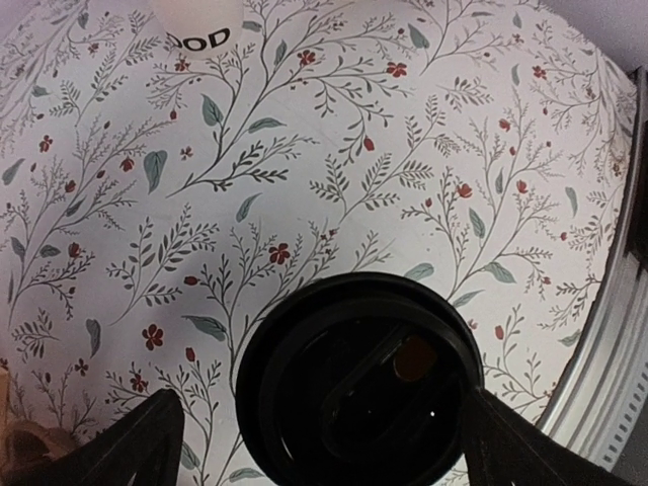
1. What about the white cup, within 600 millimetres of the jaw tips? Answer in JSON.
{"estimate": true}
2. how far to strafe and how far to raise or lower to aim at the black lid
[millimeters] Roughly is fine. Answer in JSON. Use signs: + is right and down.
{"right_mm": 11, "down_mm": -9}
3. How far does the hand need to go straight ahead to be even with the black lid (millimeters)? Roughly is fine. Answer in JSON.
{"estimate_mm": 10}
